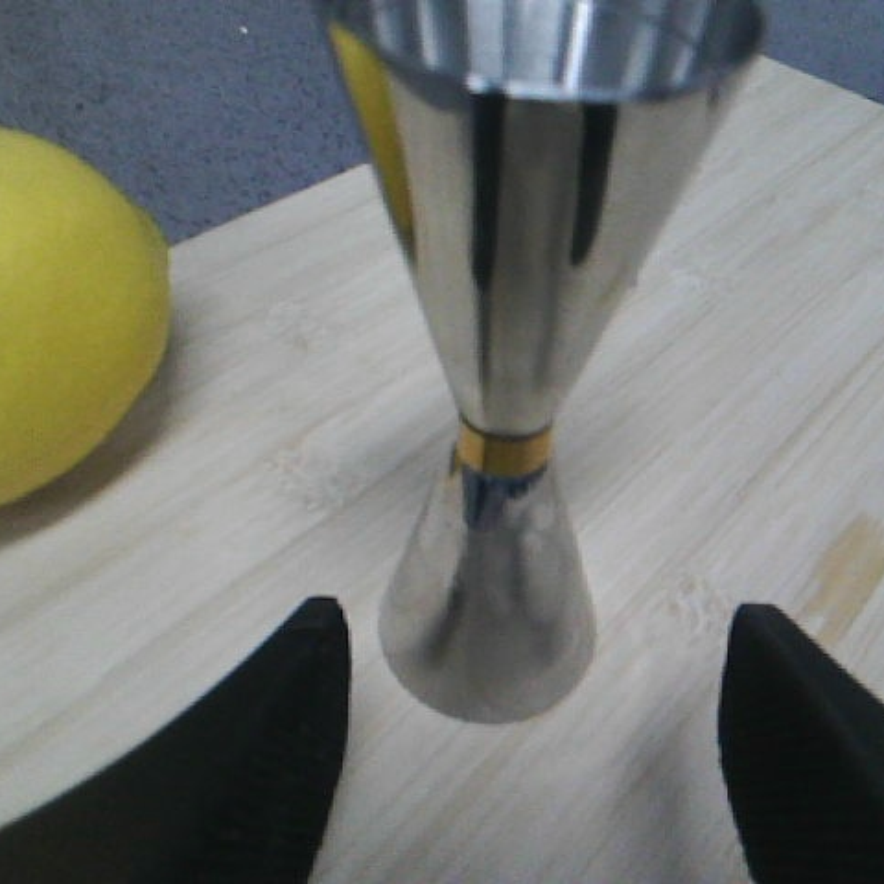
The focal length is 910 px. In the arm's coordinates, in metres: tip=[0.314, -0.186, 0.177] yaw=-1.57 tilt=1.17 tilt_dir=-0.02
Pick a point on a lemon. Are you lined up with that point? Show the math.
Lemon: at (61, 293)
Spot straight below the gripper: (515, 820)
Error right in the picture ~ -0.083 m
Error up in the picture ~ 0.066 m
Picture right, in the arm's axes = (cos(yaw), sin(yaw)) = (cos(-1.57), sin(-1.57)) = (0.001, -1.000)
Picture up, in the arm's axes = (-sin(yaw), cos(yaw)) = (1.000, 0.001)
Move = error right * picture right + error up * picture up = -0.083 * (0.001, -1.000) + 0.066 * (1.000, 0.001) = (0.066, 0.083) m
Goal = tip + move = (0.314, -0.186) + (0.066, 0.083) = (0.380, -0.103) m
Distance to move = sqrt(0.066**2 + 0.083**2) = 0.106 m
Lined up (within 0.02 m)? 0.106 >= 0.02, so no
